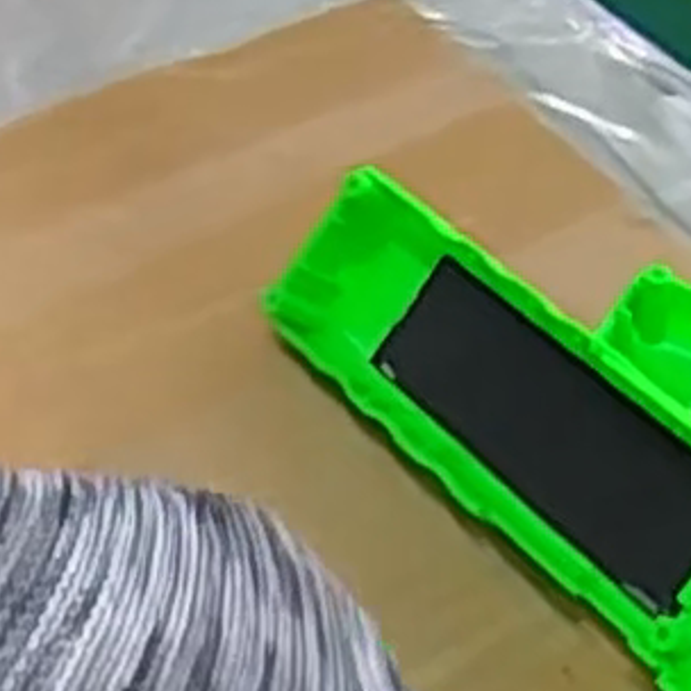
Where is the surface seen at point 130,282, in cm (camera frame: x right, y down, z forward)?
(-5.1, -1.5, 36.3)

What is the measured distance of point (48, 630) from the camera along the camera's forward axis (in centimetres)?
16.5

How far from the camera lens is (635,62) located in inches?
16.74

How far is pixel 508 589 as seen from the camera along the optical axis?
299mm

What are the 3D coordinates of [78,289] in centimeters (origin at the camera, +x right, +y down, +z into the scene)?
(-6.3, -1.3, 36.2)

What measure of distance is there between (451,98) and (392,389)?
0.374ft

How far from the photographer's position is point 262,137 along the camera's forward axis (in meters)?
0.397

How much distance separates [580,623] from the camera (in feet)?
0.963

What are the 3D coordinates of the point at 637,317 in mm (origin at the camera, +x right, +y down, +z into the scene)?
(65, -6, 335)

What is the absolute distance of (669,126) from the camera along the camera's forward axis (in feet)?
1.326

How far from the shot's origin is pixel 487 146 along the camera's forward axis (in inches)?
15.61

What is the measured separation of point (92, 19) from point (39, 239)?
107mm

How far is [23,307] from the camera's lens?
36.0 centimetres

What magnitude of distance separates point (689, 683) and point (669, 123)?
0.601 feet

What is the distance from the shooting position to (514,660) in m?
0.288

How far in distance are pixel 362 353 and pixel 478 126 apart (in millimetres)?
93
